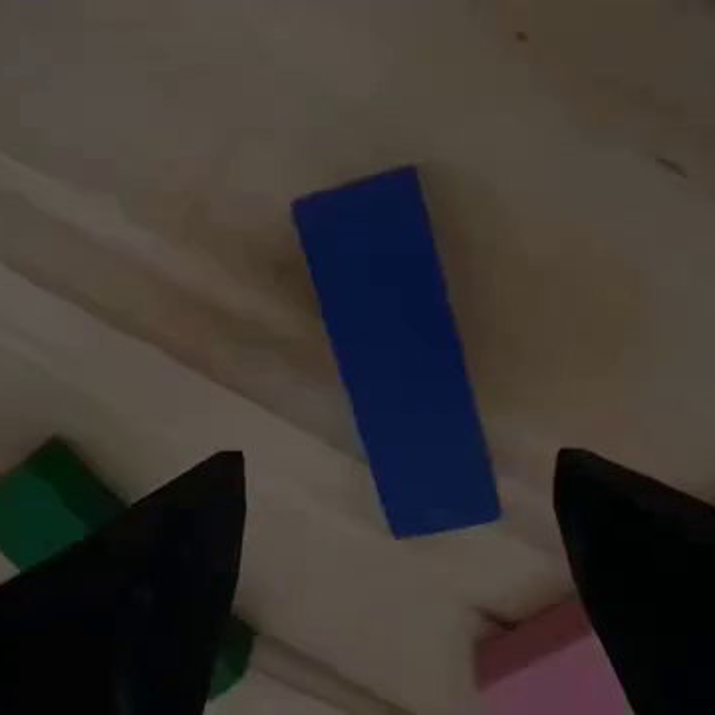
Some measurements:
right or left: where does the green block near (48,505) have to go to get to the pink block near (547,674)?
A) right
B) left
A) right
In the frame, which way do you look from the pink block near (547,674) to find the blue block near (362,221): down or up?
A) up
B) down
A) up
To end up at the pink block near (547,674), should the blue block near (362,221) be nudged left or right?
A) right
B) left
A) right
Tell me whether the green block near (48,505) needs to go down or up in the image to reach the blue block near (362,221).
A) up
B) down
A) up
